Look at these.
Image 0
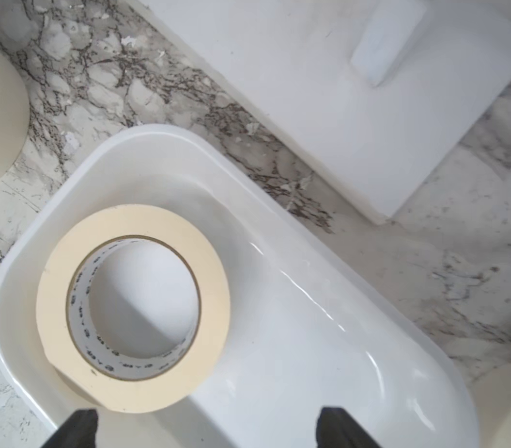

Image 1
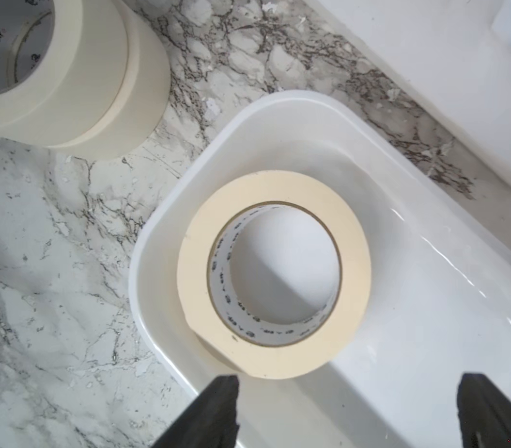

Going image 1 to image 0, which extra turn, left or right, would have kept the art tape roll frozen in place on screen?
left
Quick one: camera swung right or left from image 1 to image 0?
right
